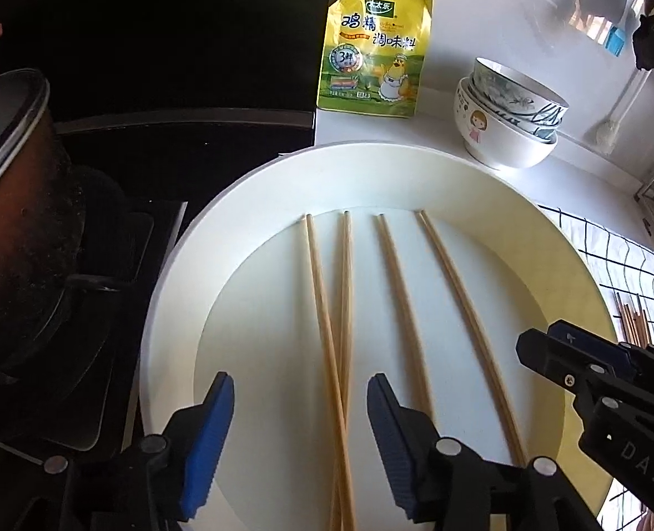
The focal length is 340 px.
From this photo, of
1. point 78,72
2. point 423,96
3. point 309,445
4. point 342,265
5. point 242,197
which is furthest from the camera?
point 423,96

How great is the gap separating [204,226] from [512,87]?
0.31m

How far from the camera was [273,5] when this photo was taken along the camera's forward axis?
0.24 meters

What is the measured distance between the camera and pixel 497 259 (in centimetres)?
25.6

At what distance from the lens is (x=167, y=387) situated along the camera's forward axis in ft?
0.43

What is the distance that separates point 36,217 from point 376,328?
0.662 feet

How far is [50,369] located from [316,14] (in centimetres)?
35.2

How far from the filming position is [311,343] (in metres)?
0.20

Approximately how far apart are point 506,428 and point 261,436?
0.16m

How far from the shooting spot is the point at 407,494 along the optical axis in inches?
2.63

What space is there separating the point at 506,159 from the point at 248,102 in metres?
0.29

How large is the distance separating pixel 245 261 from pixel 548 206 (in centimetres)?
32.8

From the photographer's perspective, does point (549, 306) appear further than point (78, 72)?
No

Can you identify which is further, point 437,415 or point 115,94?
point 115,94

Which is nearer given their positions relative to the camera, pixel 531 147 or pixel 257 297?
pixel 257 297

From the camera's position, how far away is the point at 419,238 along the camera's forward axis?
0.25 m

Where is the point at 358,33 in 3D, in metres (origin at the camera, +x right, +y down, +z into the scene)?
(0.040, -0.262, 0.317)

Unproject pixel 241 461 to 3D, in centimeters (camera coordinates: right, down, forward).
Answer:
(-4.3, 10.1, 15.2)

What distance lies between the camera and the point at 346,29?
315 mm

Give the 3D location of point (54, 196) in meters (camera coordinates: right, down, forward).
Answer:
(-0.141, -0.040, 0.133)

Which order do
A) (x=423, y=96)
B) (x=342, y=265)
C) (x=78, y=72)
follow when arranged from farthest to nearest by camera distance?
1. (x=423, y=96)
2. (x=78, y=72)
3. (x=342, y=265)

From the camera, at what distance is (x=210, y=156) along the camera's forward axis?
308 mm

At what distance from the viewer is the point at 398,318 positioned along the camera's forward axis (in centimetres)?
21.3
